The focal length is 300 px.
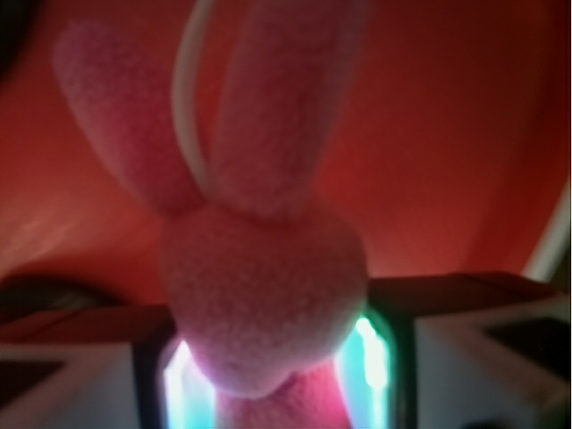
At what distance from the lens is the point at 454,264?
125 millimetres

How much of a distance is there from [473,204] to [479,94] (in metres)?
0.042

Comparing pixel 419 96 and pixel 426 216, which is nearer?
pixel 419 96

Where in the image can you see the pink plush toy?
(263, 295)

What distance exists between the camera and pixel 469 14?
83 millimetres

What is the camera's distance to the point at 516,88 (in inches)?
3.71

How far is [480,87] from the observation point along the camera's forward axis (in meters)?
0.094

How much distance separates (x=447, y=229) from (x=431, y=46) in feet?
0.226

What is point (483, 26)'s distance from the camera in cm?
8.5

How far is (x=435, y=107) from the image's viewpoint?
0.314ft

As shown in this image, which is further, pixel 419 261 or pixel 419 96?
pixel 419 261

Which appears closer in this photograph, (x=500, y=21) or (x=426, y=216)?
(x=500, y=21)

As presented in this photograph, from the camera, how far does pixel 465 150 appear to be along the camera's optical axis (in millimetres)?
103

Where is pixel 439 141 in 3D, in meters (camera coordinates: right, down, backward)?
(0.059, -0.027, -0.101)

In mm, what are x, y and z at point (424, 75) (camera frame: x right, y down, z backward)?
(49, -46, -91)

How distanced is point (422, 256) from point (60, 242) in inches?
5.65

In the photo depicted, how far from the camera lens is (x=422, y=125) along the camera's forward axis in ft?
0.322
